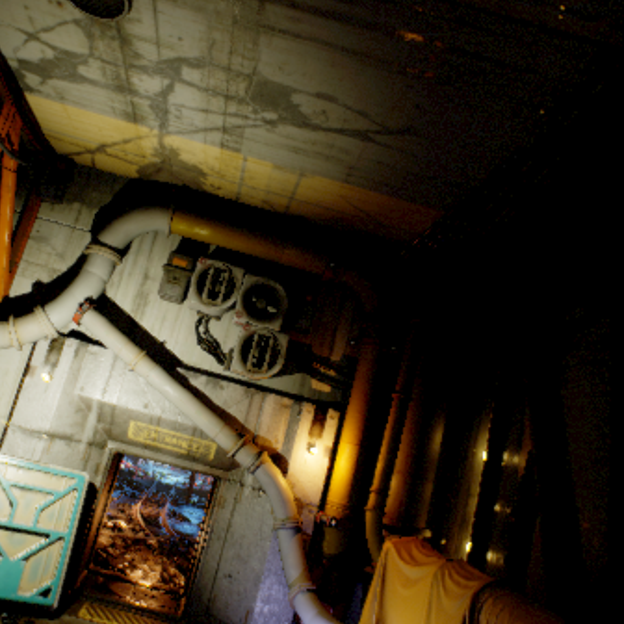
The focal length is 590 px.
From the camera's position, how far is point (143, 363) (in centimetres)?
935

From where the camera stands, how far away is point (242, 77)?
6852 mm

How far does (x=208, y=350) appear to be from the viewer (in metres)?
10.2

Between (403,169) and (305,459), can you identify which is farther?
(305,459)

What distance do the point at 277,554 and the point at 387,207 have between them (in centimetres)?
570

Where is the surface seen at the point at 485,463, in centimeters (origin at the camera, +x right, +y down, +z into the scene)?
(248, 220, 900)

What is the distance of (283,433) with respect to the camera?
9.88m

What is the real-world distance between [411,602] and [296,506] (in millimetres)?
2632

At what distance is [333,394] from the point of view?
412 inches

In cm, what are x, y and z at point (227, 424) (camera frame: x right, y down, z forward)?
(-138, 180, 944)

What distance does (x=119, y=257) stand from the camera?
31.6ft

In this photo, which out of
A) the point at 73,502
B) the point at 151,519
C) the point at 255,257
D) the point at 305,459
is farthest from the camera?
the point at 151,519

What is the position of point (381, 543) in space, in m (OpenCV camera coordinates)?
(0.98, 3.36, 8.82)

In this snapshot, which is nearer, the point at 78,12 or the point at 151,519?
the point at 78,12

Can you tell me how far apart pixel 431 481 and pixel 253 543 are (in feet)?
9.85

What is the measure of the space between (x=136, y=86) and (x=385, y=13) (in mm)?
3535

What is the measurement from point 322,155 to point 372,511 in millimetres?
5202

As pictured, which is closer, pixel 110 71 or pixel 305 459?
pixel 110 71

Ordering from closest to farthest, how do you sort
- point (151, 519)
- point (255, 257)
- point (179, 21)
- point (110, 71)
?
point (179, 21), point (110, 71), point (255, 257), point (151, 519)

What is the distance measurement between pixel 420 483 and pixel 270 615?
3.10 meters

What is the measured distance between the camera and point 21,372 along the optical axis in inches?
374

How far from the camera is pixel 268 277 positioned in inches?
419

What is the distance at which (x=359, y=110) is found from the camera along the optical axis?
7048mm
